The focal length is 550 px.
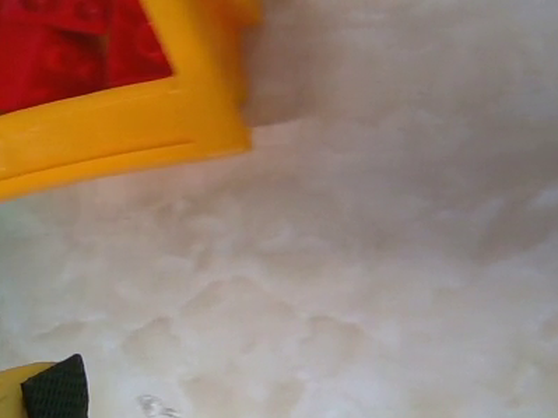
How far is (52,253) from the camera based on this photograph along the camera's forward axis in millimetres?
226

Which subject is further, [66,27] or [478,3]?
[66,27]

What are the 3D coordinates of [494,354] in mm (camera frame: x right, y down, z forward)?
(64, 43, 159)

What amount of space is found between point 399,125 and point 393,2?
44mm

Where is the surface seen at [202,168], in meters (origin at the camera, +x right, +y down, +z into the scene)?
(-0.027, -0.015, 0.204)

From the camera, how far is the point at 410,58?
0.178 m

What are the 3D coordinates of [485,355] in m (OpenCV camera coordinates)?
(0.062, 0.044, 0.160)

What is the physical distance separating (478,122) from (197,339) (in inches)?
4.72

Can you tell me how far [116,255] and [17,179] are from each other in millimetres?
44

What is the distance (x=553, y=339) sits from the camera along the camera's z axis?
0.503ft

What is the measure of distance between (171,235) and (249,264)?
0.033 metres

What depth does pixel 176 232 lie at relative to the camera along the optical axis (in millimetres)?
205

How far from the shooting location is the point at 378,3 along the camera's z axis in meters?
0.184

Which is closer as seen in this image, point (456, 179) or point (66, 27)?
point (456, 179)

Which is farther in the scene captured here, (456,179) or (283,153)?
(283,153)

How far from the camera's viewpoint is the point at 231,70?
184 mm

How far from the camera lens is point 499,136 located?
0.539ft

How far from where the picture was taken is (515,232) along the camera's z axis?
0.160 metres

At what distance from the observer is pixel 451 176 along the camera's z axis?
169mm

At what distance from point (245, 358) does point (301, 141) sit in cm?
7.6

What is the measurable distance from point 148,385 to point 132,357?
0.012m
